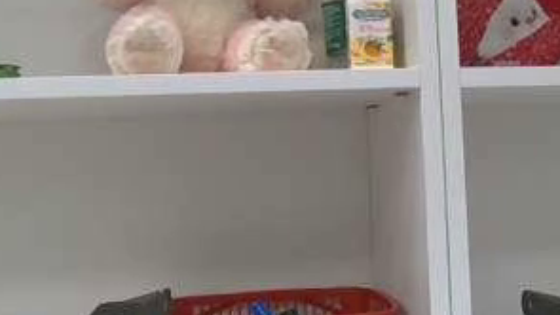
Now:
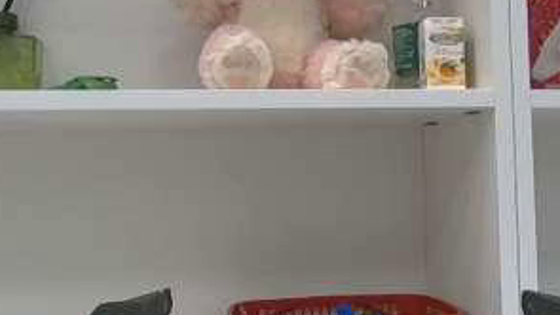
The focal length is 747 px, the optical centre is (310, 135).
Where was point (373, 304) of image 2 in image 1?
[317, 299]
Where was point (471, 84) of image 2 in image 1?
[400, 63]
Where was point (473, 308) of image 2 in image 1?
[408, 302]
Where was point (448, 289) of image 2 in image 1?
[389, 282]
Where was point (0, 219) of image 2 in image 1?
out of view
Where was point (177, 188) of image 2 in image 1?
[105, 181]
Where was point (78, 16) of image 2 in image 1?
out of view
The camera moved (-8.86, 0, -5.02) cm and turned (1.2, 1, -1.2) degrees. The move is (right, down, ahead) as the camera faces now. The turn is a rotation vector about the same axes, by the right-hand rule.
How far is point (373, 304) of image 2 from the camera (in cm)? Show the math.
Same point in image 1: (317, 299)
Lens distortion: small
With the camera's turn undone = (317, 299) rotated by (-1.2, -1, 1.2) degrees = (300, 315)
Parallax in x = 300 - 373 = -73 px
Pixels from centre = 300 - 310 = -10 px
Depth = (focal length * move right - pixels from centre * move ahead) / parallax = (747 * (-8.86) - (-10) * (-5.02)) / (-73) = (-6618.42 - 50.2) / (-73) = -6668.62 / (-73) = 91.4 cm
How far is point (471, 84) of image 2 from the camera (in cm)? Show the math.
Same point in image 1: (400, 63)
Lens distortion: small
With the camera's turn undone = (400, 63) rotated by (-1.2, -1, 1.2) degrees = (388, 81)
Parallax in x = 388 - 471 = -83 px
Pixels from centre = 388 - 310 = 78 px
Depth = (focal length * move right - pixels from centre * move ahead) / parallax = (747 * (-8.86) - 78 * (-5.02)) / (-83) = (-6618.42 - (-391.56)) / (-83) = -6226.86 / (-83) = 75.0 cm
